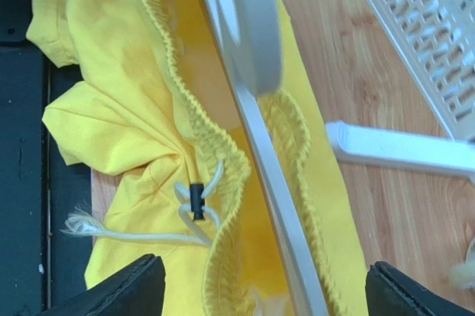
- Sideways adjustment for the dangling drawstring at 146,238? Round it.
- It comes to 4 inches to the left.
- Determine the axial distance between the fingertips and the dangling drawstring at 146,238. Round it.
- Roughly 5 inches.
